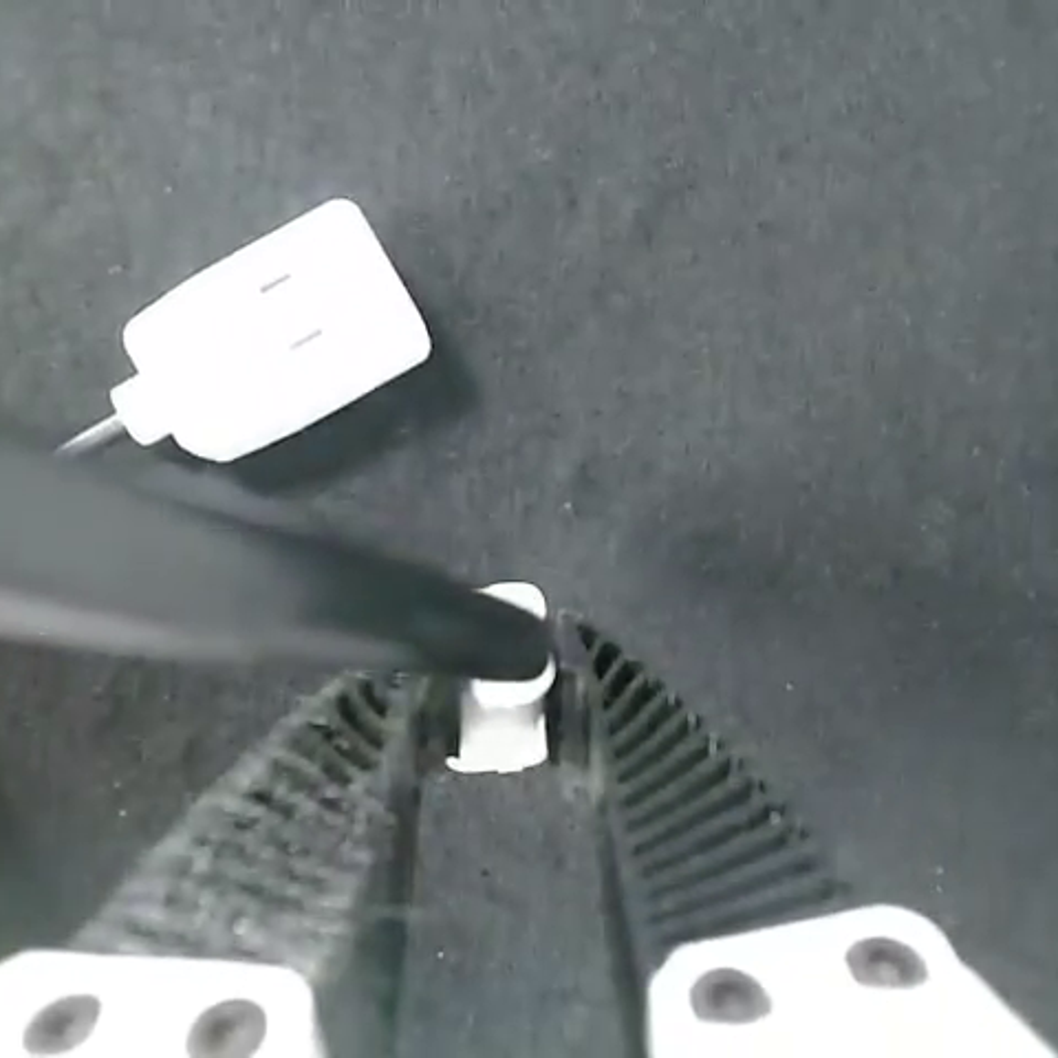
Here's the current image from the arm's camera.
Measure how far the socket seen at (274, 333) and the small white plug seen at (499, 702) are from each other.
Answer:
~8.7 centimetres
How wide is the socket from the gripper's point of view?
Answer:
~3.3 centimetres
Work out how far the socket is from the camera's viewpoint.
Answer:
~17.4 centimetres
